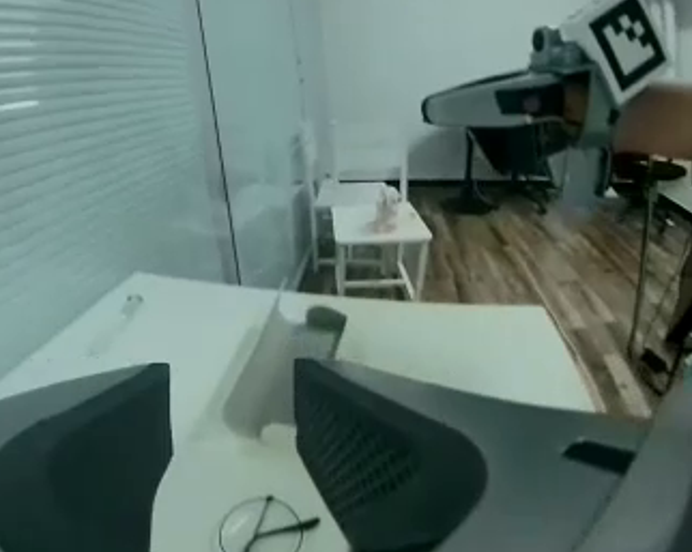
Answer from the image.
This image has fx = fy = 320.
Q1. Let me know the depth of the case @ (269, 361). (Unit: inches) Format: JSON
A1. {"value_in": 12.7}

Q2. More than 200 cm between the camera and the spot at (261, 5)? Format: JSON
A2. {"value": false}

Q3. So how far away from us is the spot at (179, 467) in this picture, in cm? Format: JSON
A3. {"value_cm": 22.2}

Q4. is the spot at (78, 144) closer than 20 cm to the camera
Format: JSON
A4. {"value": false}

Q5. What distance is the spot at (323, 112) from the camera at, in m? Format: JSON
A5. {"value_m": 2.389}

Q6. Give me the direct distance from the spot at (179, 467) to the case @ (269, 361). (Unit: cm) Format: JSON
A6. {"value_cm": 13.1}

